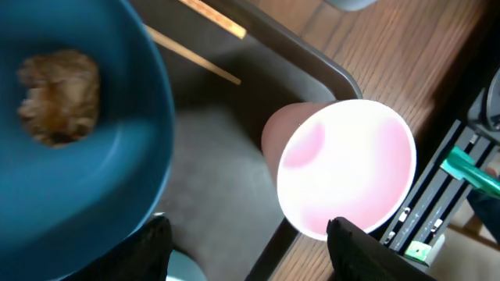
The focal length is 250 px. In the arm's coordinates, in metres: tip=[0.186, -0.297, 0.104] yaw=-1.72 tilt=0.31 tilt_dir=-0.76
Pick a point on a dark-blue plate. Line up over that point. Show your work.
Dark-blue plate: at (78, 156)
Going straight down, the gripper lands at: (226, 155)
Gap right in the picture ≈ -0.106 m
Gap up in the picture ≈ 0.003 m
Picture right, in the arm's axes = (cos(yaw), sin(yaw)) = (cos(-1.72), sin(-1.72)) = (-0.149, -0.989)
Picture up, in the arm's axes = (-sin(yaw), cos(yaw)) = (0.989, -0.149)
Move = gap right × picture right + gap up × picture up = -0.106 × (-0.149, -0.989) + 0.003 × (0.989, -0.149) = (0.019, 0.104) m
Goal = tip + move = (0.186, -0.297) + (0.019, 0.104) = (0.205, -0.193) m
Distance to move = √(0.019² + 0.104²) = 0.106 m
Lined up before moving (within 0.02 m)? 0.106 ≥ 0.02, so no
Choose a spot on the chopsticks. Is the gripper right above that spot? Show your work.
Chopsticks: at (195, 57)
Going straight down, the gripper lands at: (226, 155)
Gap right in the picture ≈ -0.021 m
Gap up in the picture ≈ 0.073 m
Picture right, in the arm's axes = (cos(yaw), sin(yaw)) = (cos(-1.72), sin(-1.72)) = (-0.149, -0.989)
Picture up, in the arm's axes = (-sin(yaw), cos(yaw)) = (0.989, -0.149)
Move = gap right × picture right + gap up × picture up = -0.021 × (-0.149, -0.989) + 0.073 × (0.989, -0.149) = (0.075, 0.010) m
Goal = tip + move = (0.186, -0.297) + (0.075, 0.010) = (0.261, -0.287) m
Distance to move = √(0.075² + 0.010²) = 0.076 m
Lined up (within 0.02 m)? 0.076 ≥ 0.02, so no
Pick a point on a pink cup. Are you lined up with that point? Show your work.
Pink cup: at (348, 168)
Going straight down, the gripper lands at: (226, 155)
Gap right in the picture ≈ 0.078 m
Gap up in the picture ≈ 0.000 m
Picture right, in the arm's axes = (cos(yaw), sin(yaw)) = (cos(-1.72), sin(-1.72)) = (-0.149, -0.989)
Picture up, in the arm's axes = (-sin(yaw), cos(yaw)) = (0.989, -0.149)
Move = gap right × picture right + gap up × picture up = 0.078 × (-0.149, -0.989) + 0.000 × (0.989, -0.149) = (-0.012, -0.077) m
Goal = tip + move = (0.186, -0.297) + (-0.012, -0.077) = (0.174, -0.374) m
Distance to move = √((-0.012)² + (-0.077)²) = 0.078 m
Lined up (within 0.02 m)? 0.078 ≥ 0.02, so no
